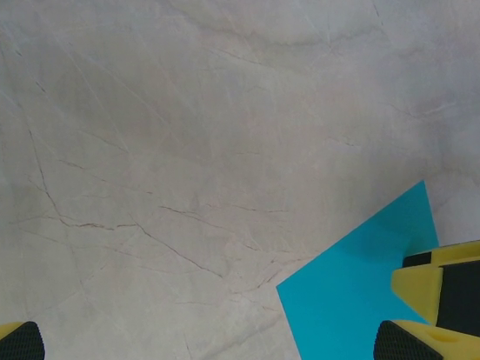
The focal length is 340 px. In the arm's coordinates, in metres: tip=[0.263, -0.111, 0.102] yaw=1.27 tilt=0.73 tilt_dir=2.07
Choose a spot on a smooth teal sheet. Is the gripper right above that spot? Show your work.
Smooth teal sheet: at (337, 299)
Where the gripper would land: (113, 289)
Offset right in the image ~ 0.163 m
Offset up in the image ~ -0.024 m
Image right, in the arm's axes = (cos(yaw), sin(yaw)) = (cos(1.27), sin(1.27)) = (0.296, 0.955)
Image up, in the arm's axes = (-sin(yaw), cos(yaw)) = (-0.955, 0.296)
Move = offset right * image right + offset up * image up = 0.163 * (0.296, 0.955) + (-0.024) * (-0.955, 0.296) = (0.071, 0.149) m
New position = tip + move = (0.263, -0.111) + (0.071, 0.149) = (0.334, 0.038) m
Distance to move = sqrt(0.071**2 + 0.149**2) = 0.165 m
Lined up (within 0.02 m)? 0.165 >= 0.02, so no
